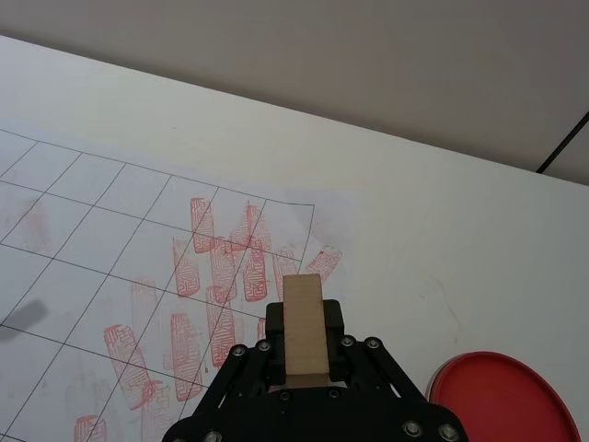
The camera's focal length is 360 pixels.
<question>the depth at the stamp at x=304, y=326 in metres?</question>
<answer>0.151m</answer>
<question>Estimate the distance from the camera to the marked paper at x=93, y=231. Answer in metres.</question>
<answer>0.212m</answer>
<question>What's the camera depth reading for the surface at x=192, y=50 in metres?</question>
<answer>0.295m</answer>
